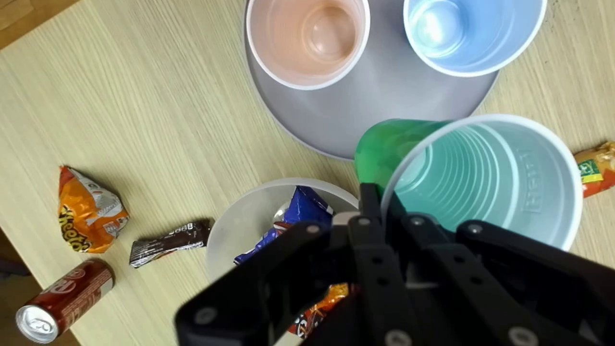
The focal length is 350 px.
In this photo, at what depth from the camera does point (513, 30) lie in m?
0.260

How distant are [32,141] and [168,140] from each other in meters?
0.198

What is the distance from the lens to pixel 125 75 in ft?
1.393

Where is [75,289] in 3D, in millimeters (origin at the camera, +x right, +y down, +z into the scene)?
(-298, 147, 448)

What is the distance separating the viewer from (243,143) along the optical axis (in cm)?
42.5

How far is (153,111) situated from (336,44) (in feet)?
0.774

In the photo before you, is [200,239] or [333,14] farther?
[200,239]

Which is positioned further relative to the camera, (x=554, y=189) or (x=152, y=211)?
(x=152, y=211)

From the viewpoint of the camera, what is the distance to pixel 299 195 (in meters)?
0.372

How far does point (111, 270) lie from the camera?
51.6 cm

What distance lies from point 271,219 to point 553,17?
369 millimetres

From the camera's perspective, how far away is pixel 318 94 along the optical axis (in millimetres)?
391

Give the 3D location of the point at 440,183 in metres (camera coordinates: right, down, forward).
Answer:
(0.087, 0.007, 0.235)

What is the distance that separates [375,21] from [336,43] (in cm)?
4.5

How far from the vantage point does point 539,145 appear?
0.149m

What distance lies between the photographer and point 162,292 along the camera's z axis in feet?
1.682

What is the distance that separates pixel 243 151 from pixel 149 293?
0.270m

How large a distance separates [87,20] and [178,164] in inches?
7.66

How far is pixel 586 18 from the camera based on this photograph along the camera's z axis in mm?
332

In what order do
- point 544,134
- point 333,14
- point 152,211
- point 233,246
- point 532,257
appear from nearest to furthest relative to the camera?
point 532,257
point 544,134
point 333,14
point 233,246
point 152,211

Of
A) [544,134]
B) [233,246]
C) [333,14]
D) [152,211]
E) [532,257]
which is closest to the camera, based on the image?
[532,257]

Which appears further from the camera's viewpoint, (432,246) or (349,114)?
(349,114)

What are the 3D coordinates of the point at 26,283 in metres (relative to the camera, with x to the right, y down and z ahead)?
(-1.170, 0.457, 1.457)
